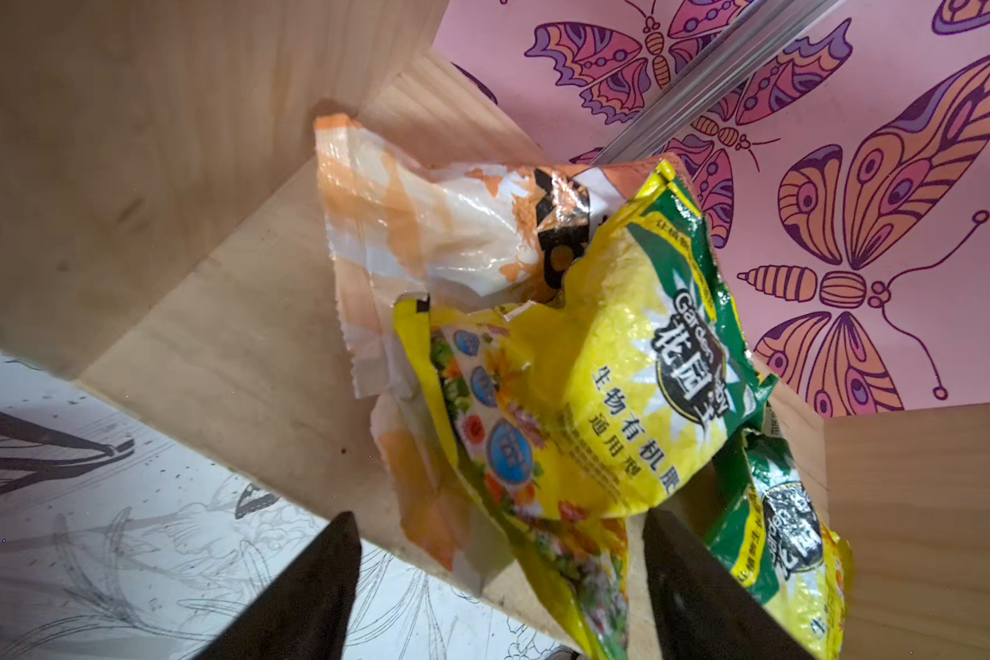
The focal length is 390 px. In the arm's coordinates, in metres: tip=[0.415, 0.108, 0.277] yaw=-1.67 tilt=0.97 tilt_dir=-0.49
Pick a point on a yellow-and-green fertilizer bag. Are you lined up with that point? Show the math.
Yellow-and-green fertilizer bag: pixel (613, 365)
Where the gripper would land, going straight down: (491, 532)
Error right in the picture ~ 0.030 m
Error up in the picture ~ 0.043 m
Picture right, in the arm's axes = (cos(yaw), sin(yaw)) = (cos(-1.67), sin(-1.67)) = (-0.099, -0.995)
Picture up, in the arm's axes = (-sin(yaw), cos(yaw)) = (0.995, -0.099)
Move = error right * picture right + error up * picture up = 0.030 * (-0.099, -0.995) + 0.043 * (0.995, -0.099) = (0.040, -0.034) m
Target = tip + move = (0.415, 0.108) + (0.040, -0.034) = (0.455, 0.074) m
Distance to move = sqrt(0.040**2 + (-0.034)**2) = 0.052 m
Lined up (within 0.02 m)? 0.052 >= 0.02, so no
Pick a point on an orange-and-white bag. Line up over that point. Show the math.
Orange-and-white bag: pixel (441, 228)
Where the gripper would land, going straight down: (491, 532)
Error right in the picture ~ -0.020 m
Error up in the picture ~ 0.085 m
Picture right, in the arm's axes = (cos(yaw), sin(yaw)) = (cos(-1.67), sin(-1.67)) = (-0.099, -0.995)
Picture up, in the arm's axes = (-sin(yaw), cos(yaw)) = (0.995, -0.099)
Move = error right * picture right + error up * picture up = -0.020 * (-0.099, -0.995) + 0.085 * (0.995, -0.099) = (0.087, 0.011) m
Target = tip + move = (0.415, 0.108) + (0.087, 0.011) = (0.502, 0.119) m
Distance to move = sqrt(0.087**2 + 0.011**2) = 0.088 m
Lined up before the move (within 0.02 m)? 0.088 >= 0.02, so no
